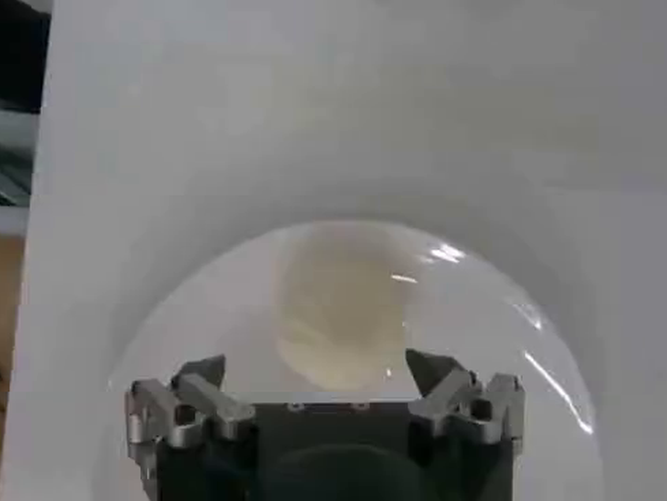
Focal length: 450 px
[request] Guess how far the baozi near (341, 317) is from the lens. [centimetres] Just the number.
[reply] 28.5
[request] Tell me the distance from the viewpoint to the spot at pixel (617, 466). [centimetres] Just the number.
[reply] 30.7
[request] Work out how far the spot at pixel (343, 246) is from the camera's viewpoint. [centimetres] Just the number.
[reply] 27.4
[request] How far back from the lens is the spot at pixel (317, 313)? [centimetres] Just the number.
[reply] 28.3
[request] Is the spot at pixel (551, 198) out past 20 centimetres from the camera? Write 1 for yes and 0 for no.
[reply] 1
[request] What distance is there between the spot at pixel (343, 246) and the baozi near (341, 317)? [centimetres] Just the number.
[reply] 4.6
